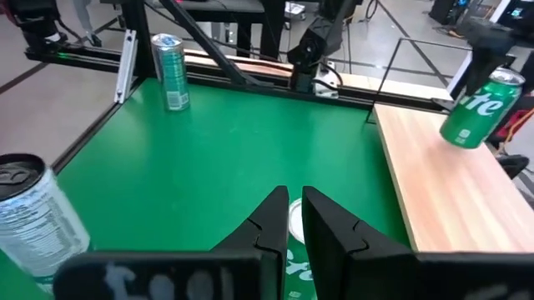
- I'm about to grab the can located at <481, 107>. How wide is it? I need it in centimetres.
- Best guess: 6.1 cm.
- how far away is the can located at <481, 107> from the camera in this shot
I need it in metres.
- The can located at <481, 107> sits about 0.403 m away.
